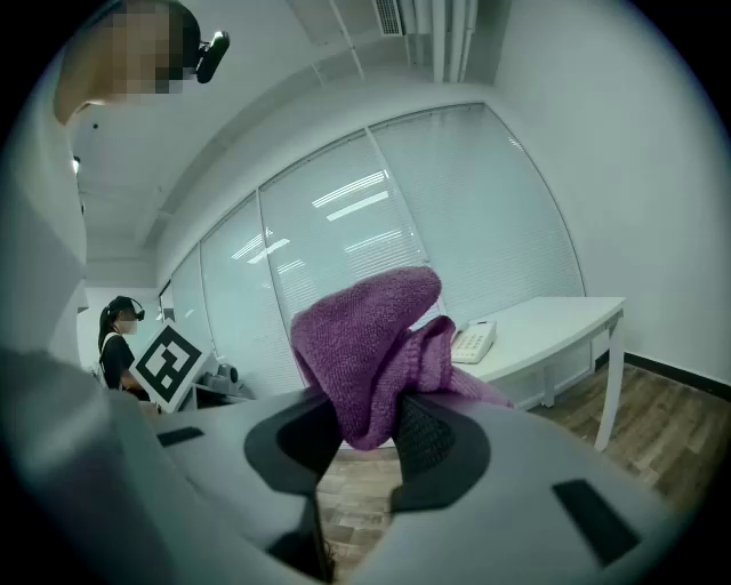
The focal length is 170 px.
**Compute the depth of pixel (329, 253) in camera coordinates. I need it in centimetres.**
115.4 cm

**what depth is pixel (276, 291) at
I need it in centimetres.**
124.9 cm

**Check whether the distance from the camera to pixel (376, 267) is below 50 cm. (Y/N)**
N

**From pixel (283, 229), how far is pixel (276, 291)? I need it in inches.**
19.8 in

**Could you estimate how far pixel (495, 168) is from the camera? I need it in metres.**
0.874 m

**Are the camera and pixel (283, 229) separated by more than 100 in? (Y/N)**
N

